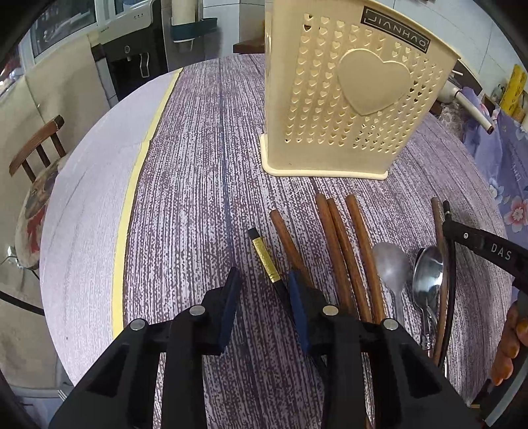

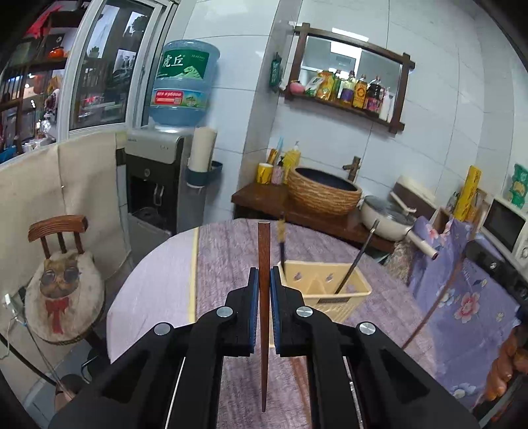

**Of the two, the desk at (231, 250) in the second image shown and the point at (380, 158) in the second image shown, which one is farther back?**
The point at (380, 158) in the second image shown

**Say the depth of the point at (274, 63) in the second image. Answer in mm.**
762 mm

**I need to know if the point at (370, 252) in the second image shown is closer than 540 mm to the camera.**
No

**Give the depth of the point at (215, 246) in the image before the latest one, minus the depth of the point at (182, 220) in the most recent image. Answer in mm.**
-724 mm

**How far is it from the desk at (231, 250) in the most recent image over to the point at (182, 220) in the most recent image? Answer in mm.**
436 mm

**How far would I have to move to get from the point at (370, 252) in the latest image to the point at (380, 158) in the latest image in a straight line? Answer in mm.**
603 mm

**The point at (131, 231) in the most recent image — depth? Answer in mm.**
886 mm

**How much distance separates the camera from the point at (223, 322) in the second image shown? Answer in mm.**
71 mm

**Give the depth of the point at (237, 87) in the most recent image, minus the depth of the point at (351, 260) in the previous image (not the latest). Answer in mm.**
628 mm

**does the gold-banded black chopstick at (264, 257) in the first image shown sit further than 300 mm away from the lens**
No

